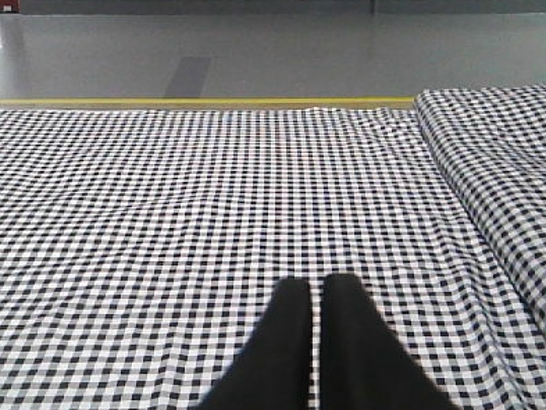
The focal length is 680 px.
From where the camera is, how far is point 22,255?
1037mm

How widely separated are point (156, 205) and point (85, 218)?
0.370 feet

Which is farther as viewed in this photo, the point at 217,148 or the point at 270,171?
the point at 217,148

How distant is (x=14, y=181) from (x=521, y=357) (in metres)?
0.908

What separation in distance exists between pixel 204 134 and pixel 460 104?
1.753 feet

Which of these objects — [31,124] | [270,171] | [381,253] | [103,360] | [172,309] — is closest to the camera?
[103,360]

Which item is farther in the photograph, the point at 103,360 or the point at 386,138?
the point at 386,138

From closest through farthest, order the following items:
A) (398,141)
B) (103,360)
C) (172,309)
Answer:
(103,360)
(172,309)
(398,141)

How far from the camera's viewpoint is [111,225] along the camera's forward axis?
110.5cm

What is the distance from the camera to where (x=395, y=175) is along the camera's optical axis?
1.226 meters

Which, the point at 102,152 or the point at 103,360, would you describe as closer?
the point at 103,360

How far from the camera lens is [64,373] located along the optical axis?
806 millimetres

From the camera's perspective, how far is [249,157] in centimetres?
132.3

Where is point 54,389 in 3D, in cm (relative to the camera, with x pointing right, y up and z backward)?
(-23.4, -19.8, -78.3)

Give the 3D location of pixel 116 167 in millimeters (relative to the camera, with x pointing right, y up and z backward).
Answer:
(-293, 71, -1310)

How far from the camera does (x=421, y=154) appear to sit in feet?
4.276

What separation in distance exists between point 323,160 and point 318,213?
214 mm

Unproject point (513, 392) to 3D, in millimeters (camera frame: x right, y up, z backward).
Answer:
(251, -195, -726)

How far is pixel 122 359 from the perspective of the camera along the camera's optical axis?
2.690 feet

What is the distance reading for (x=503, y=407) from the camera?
2.355 ft

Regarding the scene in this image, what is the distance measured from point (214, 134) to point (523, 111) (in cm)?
62.5

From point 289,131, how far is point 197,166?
9.58 inches

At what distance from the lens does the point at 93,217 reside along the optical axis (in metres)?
1.132
